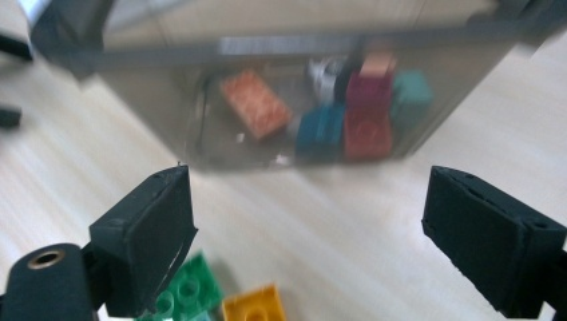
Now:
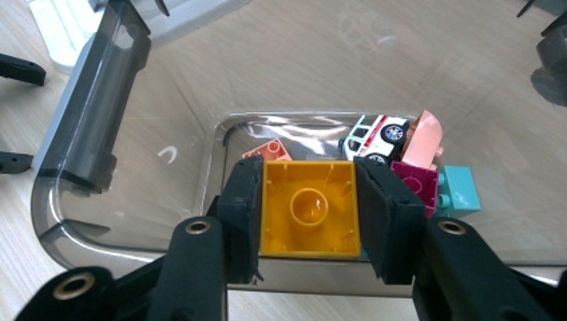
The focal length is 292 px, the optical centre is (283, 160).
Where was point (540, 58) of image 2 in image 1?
out of view
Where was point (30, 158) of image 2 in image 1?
[17, 116]
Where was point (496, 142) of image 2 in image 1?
hidden
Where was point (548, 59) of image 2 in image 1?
out of view
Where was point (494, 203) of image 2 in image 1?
hidden
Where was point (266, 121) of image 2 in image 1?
hidden
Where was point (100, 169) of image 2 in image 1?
[90, 41]
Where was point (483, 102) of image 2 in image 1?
[420, 14]
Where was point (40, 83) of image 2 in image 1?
[31, 61]
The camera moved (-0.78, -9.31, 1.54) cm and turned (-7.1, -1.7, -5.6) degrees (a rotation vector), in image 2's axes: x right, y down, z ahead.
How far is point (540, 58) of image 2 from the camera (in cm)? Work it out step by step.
Same point in image 1: out of view, so can't triangulate
Depth by eye ≈ 15.5 cm
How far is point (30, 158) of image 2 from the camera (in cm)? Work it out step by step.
Same point in image 1: (17, 116)
Lens distortion: small
Without the rotation = (17, 116) rotated by (7.1, 1.7, 5.6) degrees = (32, 54)
Shift in y = 54 − 158 = -104 px
Pixels from centre = 54 − 160 = -106 px
Depth = (focal length × move down − pixels from centre × move ahead) ÷ shift = (292 × (-9.31) − (-106) × 1.54) ÷ (-104) = (-2718.52 − (-163.24)) ÷ (-104) = -2555.28 ÷ (-104) = 24.6 cm
